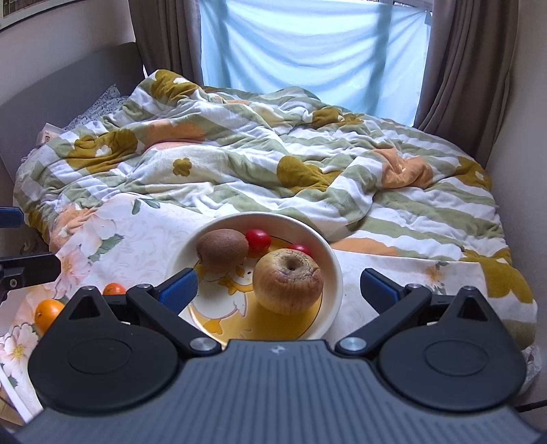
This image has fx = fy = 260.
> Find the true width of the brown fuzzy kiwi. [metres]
About 0.060 meters
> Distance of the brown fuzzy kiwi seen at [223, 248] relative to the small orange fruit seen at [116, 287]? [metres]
About 0.146 meters
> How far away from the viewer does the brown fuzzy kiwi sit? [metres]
About 0.285 meters
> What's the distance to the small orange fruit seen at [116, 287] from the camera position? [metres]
About 0.256 meters
